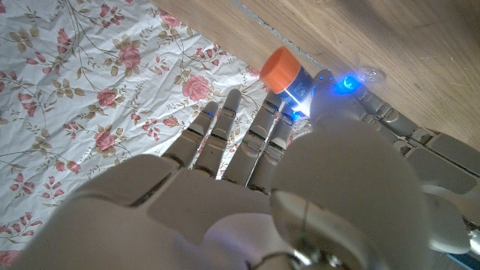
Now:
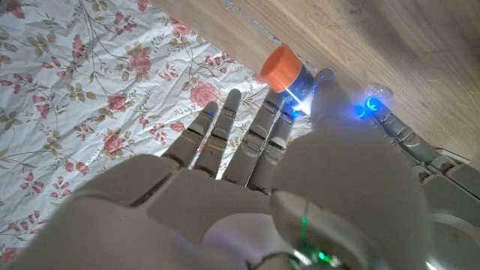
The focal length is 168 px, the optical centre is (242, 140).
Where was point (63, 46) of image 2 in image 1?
[47, 40]
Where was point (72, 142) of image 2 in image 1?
[62, 141]
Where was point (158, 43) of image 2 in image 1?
[147, 35]
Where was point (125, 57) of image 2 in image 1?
[113, 51]
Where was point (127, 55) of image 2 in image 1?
[115, 49]
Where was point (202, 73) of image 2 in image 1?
[193, 66]
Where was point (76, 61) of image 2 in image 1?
[62, 56]
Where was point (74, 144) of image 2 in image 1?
[64, 142]
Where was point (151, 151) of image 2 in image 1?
[145, 148]
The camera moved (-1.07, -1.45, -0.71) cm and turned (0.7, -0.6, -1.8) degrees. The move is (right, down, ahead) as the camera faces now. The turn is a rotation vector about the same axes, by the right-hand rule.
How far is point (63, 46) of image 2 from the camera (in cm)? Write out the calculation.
Match in image 1: (47, 40)
Lens distortion: small, but non-square pixels can throw off triangulation
Depth by eye ≈ 43.1 cm
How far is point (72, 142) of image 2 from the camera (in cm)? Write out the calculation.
Match in image 1: (62, 141)
Lens distortion: small
Without the rotation = (62, 141) rotated by (-0.7, 0.6, 1.8) degrees = (66, 137)
Disparity in x = 66 - 72 = -6 px, too small to triangulate
Depth by eye ≈ 48.3 cm
